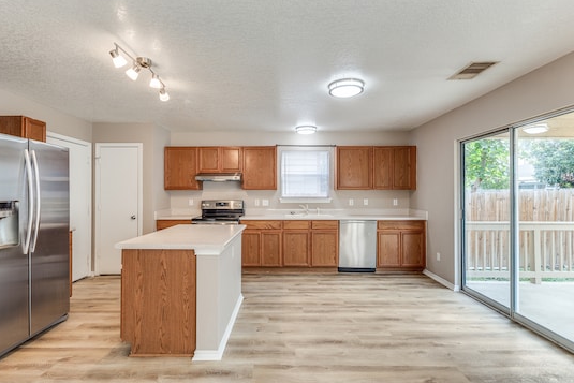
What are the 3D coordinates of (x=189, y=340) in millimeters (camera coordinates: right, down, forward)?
(-771, 1172, 2361)

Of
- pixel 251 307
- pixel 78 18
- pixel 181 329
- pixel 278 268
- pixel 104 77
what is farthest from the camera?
pixel 278 268

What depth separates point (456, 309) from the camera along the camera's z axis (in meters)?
3.38

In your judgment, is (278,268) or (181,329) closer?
(181,329)

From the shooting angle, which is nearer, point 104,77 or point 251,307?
point 104,77

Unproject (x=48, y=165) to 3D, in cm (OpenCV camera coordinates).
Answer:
(-213, -23, 266)

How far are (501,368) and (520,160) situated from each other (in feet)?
6.55

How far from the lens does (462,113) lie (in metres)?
3.88

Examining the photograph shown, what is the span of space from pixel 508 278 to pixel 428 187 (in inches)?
67.0

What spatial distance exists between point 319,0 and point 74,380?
9.62 feet

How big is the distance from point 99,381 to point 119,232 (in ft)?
9.89

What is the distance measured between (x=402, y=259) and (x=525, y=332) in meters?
2.17

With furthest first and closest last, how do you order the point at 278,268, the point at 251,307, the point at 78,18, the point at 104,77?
the point at 278,268, the point at 251,307, the point at 104,77, the point at 78,18

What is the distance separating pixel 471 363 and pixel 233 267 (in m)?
2.17

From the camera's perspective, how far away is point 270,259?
4961mm

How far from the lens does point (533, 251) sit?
3.18m

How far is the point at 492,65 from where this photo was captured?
2.64 m

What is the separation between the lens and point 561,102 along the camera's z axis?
251cm

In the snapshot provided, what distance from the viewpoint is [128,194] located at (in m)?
4.69

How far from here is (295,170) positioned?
5581 mm

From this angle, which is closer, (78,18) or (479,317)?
(78,18)

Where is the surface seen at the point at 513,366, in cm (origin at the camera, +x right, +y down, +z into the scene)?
(168, 130, 227)

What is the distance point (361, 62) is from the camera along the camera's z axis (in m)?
2.57
